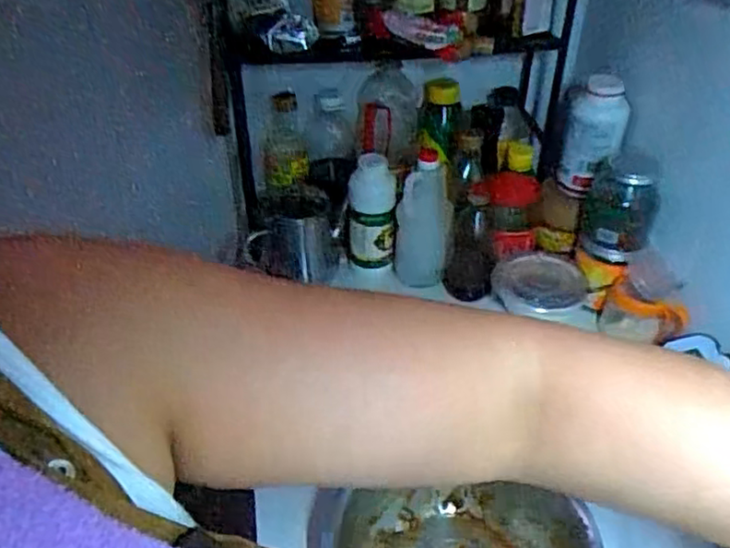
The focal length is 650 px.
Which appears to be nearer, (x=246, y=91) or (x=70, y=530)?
(x=70, y=530)

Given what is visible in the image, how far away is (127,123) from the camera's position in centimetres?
89.7

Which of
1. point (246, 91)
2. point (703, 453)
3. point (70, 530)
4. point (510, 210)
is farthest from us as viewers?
point (510, 210)

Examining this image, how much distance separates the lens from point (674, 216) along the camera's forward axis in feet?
2.92

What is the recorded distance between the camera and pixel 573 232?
3.308ft

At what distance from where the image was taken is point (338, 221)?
3.352ft

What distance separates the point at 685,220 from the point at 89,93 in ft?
2.67

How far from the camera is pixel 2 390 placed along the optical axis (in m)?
0.21

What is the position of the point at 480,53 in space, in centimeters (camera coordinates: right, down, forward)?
(16.7, -31.9, 94.5)

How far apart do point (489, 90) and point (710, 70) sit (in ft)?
1.04

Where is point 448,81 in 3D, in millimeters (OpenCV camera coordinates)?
(128, -295, 1005)

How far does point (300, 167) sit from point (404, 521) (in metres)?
0.56

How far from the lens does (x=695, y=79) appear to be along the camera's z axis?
2.776ft

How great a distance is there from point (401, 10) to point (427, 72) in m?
0.12

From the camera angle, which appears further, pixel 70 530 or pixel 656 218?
pixel 656 218

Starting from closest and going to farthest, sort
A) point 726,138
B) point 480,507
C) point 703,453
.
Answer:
1. point 703,453
2. point 480,507
3. point 726,138

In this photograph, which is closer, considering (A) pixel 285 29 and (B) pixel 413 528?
(B) pixel 413 528

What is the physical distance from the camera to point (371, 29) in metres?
0.93

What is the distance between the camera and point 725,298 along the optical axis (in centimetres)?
87.2

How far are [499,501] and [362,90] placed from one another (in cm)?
61.4

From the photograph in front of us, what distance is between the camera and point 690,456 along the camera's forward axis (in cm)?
28.7

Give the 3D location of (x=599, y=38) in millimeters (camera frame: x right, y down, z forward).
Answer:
(336, -337, 938)

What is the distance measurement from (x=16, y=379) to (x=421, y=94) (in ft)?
3.01
